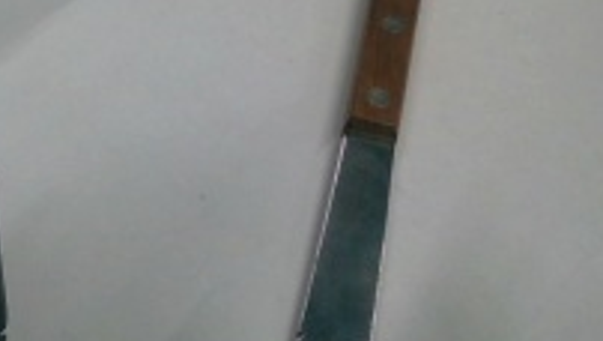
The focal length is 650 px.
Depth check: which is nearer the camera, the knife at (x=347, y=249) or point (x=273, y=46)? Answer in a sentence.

In this photo, of the knife at (x=347, y=249) and point (x=273, y=46), the one closer to the camera is the knife at (x=347, y=249).

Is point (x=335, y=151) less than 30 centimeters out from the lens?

Yes.

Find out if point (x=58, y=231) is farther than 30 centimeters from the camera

No.

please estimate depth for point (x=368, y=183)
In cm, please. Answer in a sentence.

The distance from the camera to point (x=368, y=183) is 15.5 centimeters.

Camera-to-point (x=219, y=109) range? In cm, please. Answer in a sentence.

Point (x=219, y=109) sits 16.7 centimeters from the camera.

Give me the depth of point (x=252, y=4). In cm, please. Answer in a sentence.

Looking through the camera, point (x=252, y=4) is about 19.2 centimeters away.

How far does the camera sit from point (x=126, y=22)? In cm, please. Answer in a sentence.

Point (x=126, y=22) has a depth from the camera of 18.1 centimeters.

